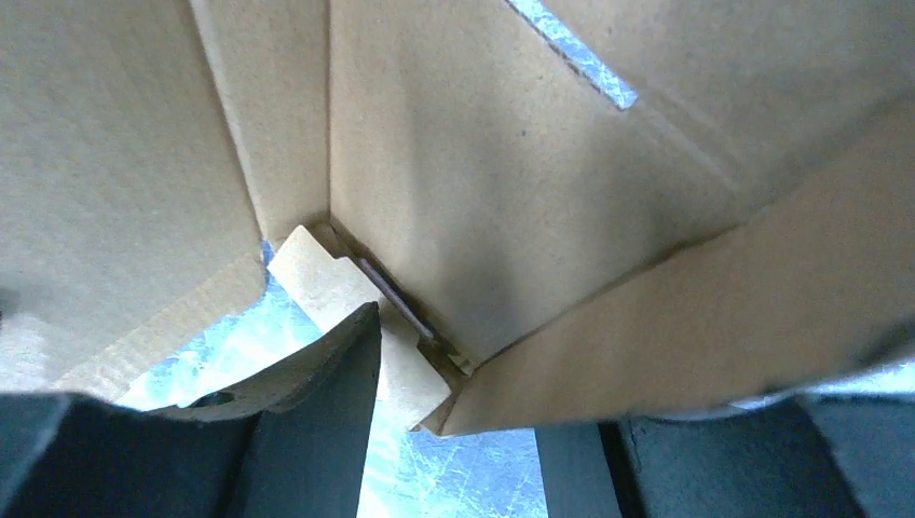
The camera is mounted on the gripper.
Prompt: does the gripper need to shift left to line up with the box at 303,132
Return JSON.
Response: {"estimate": true}

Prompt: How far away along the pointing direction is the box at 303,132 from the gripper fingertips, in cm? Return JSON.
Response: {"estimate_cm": 1.8}

